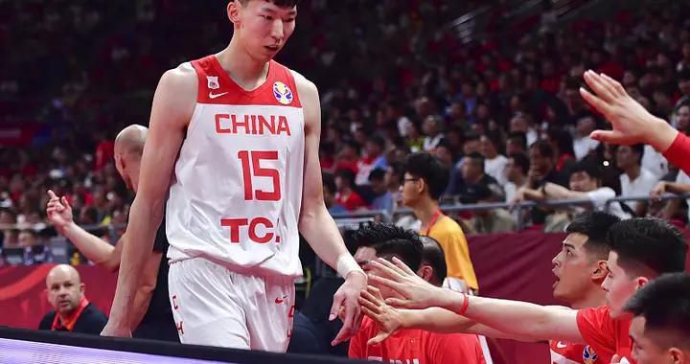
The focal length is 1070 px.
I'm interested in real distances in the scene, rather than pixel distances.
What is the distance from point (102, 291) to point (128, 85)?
1411cm

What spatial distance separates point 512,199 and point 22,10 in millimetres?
18227

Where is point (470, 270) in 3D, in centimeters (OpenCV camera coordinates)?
(82, 58, 702)

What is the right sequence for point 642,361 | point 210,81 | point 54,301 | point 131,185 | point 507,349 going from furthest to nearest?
point 54,301 > point 507,349 > point 131,185 > point 210,81 > point 642,361

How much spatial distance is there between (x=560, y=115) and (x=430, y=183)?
18.6 ft

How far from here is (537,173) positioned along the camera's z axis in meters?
9.36

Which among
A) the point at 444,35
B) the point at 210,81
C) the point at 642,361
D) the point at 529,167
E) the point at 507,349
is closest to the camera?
the point at 642,361

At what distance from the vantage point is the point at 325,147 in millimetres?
15969

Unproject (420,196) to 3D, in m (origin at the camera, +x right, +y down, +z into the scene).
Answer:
(0.52, 0.10, 7.44)

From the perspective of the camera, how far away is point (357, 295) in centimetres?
357

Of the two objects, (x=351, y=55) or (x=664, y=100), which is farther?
(x=351, y=55)

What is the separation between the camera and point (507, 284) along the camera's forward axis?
8461 millimetres

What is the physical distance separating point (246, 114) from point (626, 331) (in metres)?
1.62

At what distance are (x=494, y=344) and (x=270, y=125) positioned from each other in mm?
2229

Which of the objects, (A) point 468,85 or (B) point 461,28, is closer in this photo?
(A) point 468,85

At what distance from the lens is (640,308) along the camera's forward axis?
3.18 m

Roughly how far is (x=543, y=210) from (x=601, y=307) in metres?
4.90

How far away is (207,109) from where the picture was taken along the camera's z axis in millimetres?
3734

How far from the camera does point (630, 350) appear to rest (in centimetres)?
395

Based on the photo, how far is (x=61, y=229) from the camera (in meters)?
6.43

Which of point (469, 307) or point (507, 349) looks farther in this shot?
point (507, 349)

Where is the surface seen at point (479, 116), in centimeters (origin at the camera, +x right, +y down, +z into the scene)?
(176, -86, 1400)

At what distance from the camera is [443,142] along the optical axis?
12250 mm
